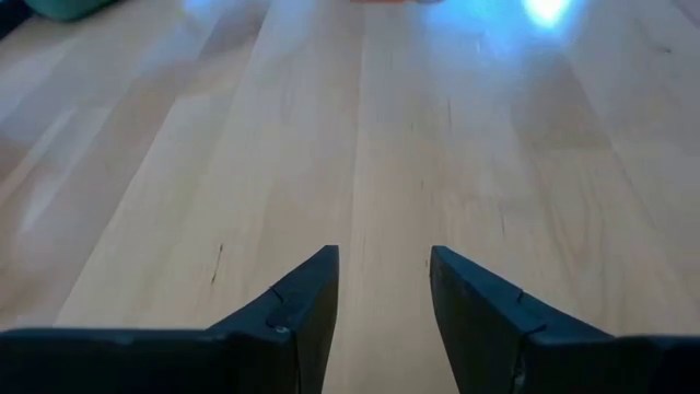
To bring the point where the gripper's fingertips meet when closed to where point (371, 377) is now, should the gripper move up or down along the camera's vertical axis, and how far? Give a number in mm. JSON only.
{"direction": "down", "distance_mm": 48}

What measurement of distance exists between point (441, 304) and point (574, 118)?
0.169 m

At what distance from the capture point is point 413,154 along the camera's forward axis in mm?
201

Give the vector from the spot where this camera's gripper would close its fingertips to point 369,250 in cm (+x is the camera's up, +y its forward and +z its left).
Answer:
(-0.4, 5.8, 0.3)

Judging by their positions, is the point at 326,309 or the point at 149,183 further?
the point at 149,183

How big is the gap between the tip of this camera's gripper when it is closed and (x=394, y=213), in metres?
0.071

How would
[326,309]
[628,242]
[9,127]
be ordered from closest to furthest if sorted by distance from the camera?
[326,309]
[628,242]
[9,127]

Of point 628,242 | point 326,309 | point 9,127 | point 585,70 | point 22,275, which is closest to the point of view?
point 326,309

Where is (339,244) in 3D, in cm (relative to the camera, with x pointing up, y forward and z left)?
(-2.1, 17.1, 0.7)

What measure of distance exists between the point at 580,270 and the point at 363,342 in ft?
0.319

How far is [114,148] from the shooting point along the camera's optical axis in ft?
0.769

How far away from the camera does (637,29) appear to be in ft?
0.816

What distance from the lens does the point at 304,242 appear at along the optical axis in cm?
17.5

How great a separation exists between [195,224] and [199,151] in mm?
57

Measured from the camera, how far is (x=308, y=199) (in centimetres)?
19.0

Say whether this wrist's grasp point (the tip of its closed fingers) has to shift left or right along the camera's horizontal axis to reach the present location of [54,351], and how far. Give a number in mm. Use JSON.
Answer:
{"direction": "left", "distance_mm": 40}

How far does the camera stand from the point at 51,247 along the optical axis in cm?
19.0

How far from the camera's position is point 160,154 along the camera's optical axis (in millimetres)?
226

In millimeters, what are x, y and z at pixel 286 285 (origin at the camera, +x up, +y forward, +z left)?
(-18, 77, 15)

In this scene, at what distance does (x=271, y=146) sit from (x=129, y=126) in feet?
0.368

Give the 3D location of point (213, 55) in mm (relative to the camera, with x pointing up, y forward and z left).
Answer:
(121, 293, 116)

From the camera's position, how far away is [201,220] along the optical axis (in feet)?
0.623

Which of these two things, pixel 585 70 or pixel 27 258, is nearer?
pixel 27 258

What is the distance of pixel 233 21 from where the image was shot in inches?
12.74

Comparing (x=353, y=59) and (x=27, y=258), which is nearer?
(x=27, y=258)

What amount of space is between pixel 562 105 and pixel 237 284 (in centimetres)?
20.9

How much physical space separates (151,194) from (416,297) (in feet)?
0.528
